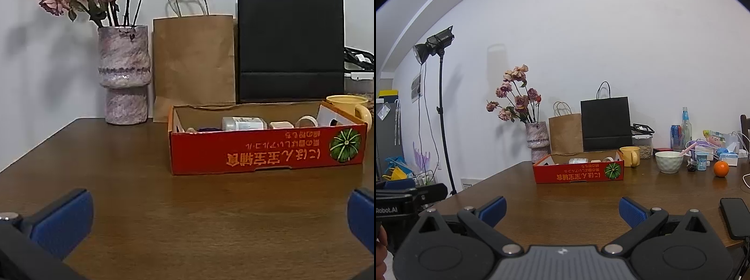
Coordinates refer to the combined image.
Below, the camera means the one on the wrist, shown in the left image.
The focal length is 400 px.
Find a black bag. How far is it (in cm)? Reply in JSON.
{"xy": [291, 44], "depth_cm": 93.2}
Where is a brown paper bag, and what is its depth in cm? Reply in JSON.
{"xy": [193, 57], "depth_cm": 98.4}
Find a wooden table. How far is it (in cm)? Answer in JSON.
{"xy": [170, 218], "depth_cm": 47.6}
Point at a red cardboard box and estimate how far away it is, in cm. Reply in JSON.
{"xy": [267, 151], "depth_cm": 62.8}
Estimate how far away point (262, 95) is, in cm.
94.8
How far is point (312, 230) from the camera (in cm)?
43.3
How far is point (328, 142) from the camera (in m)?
0.638
